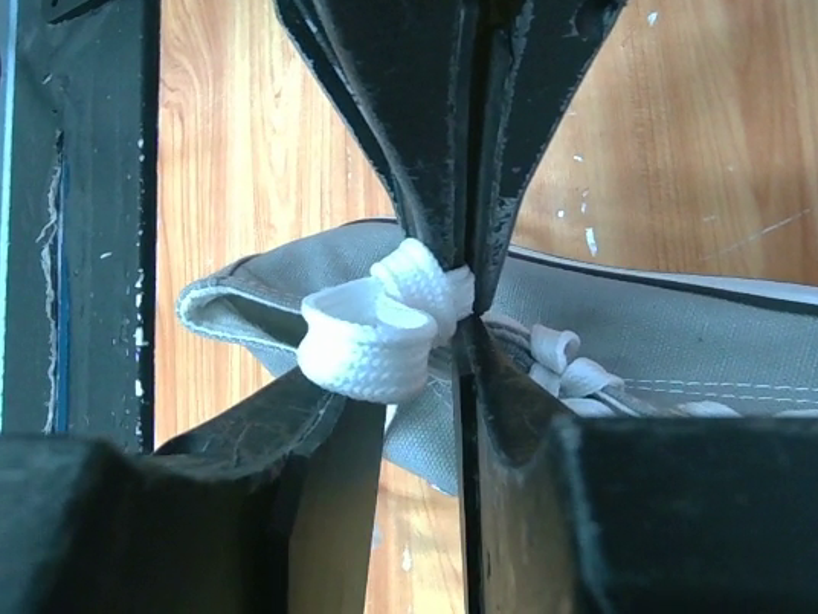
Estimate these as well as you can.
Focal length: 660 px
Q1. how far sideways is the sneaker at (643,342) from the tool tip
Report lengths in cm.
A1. right 5.4 cm

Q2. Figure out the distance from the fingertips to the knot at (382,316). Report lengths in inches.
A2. 1.7 in

